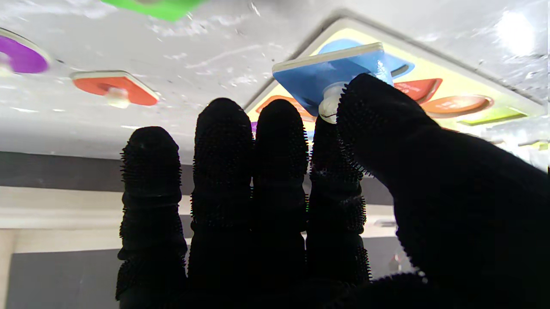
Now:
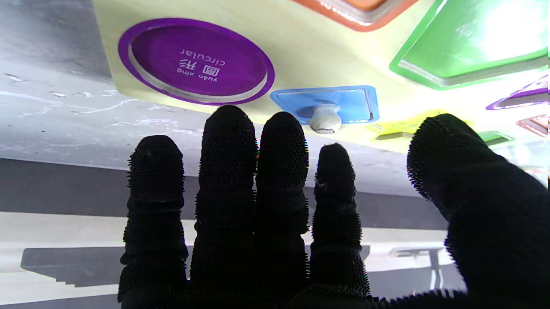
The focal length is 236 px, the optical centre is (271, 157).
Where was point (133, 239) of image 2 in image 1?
on the gripper
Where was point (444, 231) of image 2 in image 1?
hidden
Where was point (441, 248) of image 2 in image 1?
hidden
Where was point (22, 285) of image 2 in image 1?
hidden
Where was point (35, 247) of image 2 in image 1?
hidden
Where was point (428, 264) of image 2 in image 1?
hidden
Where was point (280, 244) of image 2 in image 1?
moved
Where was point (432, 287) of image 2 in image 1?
hidden
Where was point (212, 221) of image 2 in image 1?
on the gripper
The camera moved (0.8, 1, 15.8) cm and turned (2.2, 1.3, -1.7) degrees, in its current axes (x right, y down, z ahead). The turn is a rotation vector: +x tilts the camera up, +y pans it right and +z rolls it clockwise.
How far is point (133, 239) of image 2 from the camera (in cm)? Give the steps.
In image 1: it moves with the camera, so can't triangulate
Estimated depth ≈ 9.0 cm
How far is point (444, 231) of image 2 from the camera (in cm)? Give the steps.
In image 1: hidden, so can't triangulate
Estimated depth ≈ 70.6 cm
